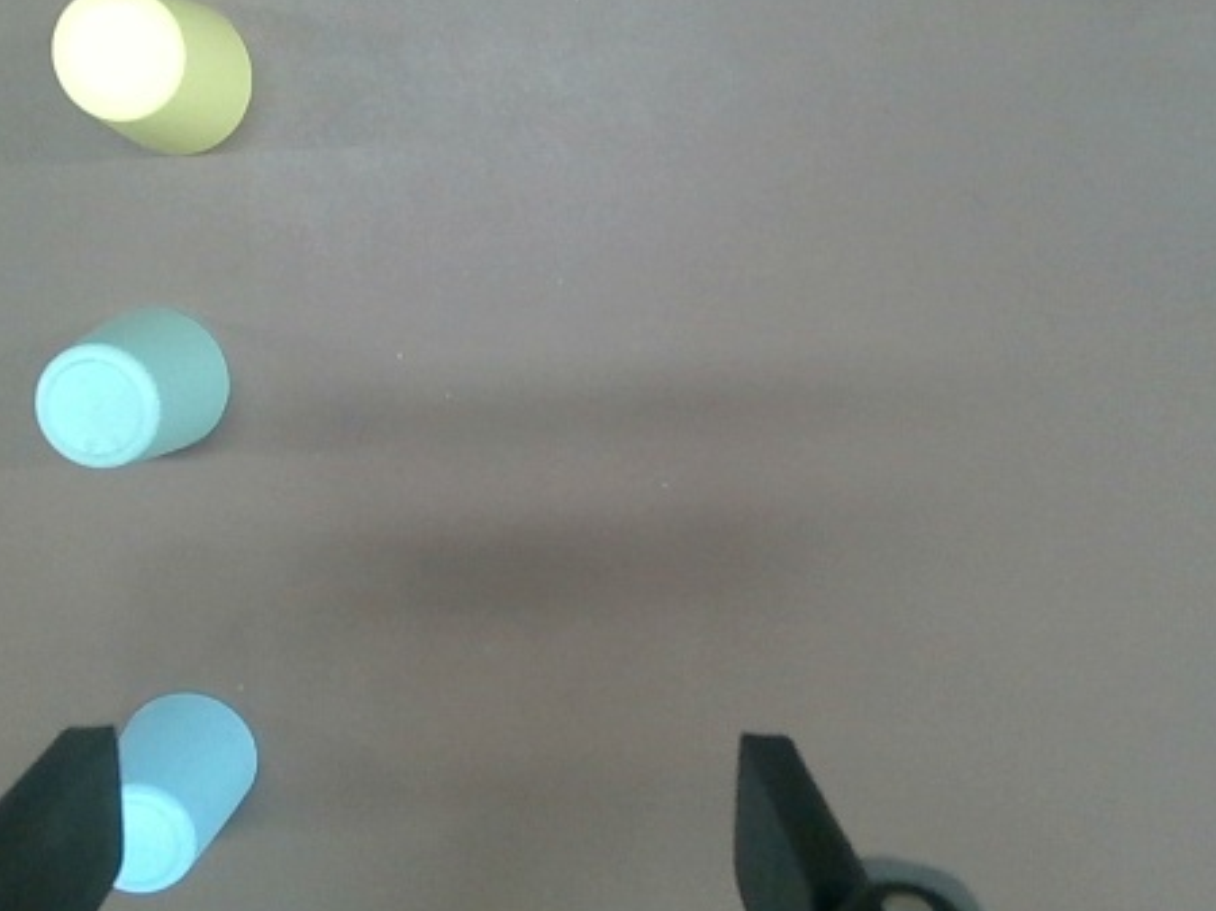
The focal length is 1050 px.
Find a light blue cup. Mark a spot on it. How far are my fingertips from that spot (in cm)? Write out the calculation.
Where the fingertips would meet: at (440, 758), depth ~ 16.4 cm
Light blue cup: at (139, 387), depth ~ 45.9 cm
Ahead = object depth - fingertip depth = 45.9 - 16.4 = 29.5 cm
Right of the fingertips ~ -15.2 cm
Down from the fingertips ~ -5.5 cm
Distance = sqrt(ahead**2 + right**2 + down**2) = sqrt(29.5**2 + (-15.2)**2 + (-5.5)**2) = 33.6 cm
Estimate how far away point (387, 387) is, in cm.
54.6
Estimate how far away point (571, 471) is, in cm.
55.2
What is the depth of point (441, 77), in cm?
52.1
